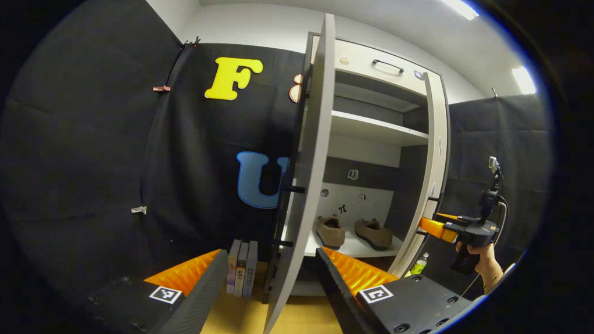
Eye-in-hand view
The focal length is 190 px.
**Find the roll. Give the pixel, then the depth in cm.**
Not in the image

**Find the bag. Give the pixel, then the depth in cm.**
Not in frame

